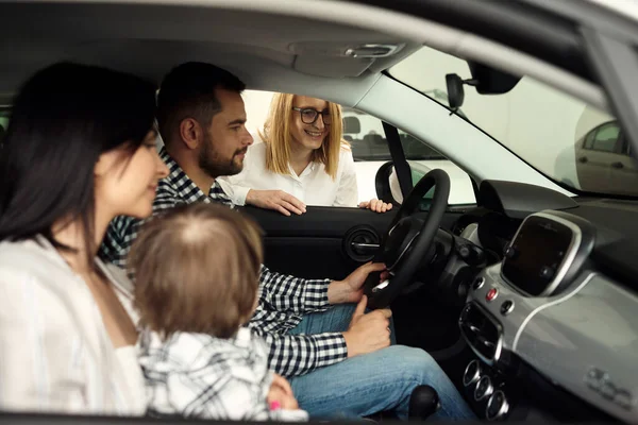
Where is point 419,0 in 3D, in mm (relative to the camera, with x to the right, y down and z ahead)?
(126, -267, 818)

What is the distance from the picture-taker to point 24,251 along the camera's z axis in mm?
1040

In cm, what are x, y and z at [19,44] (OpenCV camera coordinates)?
(-71, -40, 154)

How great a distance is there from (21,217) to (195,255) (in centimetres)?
29

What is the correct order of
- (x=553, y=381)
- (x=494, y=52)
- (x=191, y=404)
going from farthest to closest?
(x=553, y=381) > (x=191, y=404) > (x=494, y=52)

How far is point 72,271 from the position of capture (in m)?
1.11

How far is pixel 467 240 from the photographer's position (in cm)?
193

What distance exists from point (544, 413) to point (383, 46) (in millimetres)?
969

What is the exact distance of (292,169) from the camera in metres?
2.81

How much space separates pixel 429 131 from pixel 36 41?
1.21 meters

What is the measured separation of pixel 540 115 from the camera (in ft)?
14.3

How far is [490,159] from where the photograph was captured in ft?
7.08

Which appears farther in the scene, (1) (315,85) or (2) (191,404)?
(1) (315,85)

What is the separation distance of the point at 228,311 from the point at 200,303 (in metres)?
0.06

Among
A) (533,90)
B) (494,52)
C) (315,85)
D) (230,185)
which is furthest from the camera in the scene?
(533,90)

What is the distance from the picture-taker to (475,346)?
1.67m

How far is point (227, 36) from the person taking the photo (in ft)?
5.36

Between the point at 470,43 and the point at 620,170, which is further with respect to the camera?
the point at 620,170

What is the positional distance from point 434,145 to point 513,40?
1361mm

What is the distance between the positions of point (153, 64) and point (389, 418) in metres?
1.15

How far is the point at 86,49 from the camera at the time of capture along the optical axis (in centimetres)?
163

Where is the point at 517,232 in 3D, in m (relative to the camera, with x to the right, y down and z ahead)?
(0.53, 0.05, 1.72)
